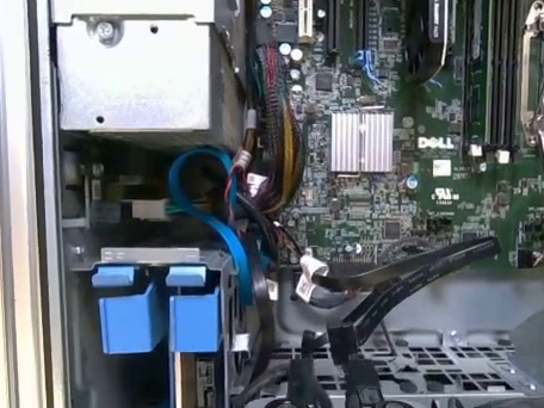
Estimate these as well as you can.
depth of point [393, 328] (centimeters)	36
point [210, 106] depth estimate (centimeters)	20
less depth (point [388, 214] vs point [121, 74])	point [121, 74]
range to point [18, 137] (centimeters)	37
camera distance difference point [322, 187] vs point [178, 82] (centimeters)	14
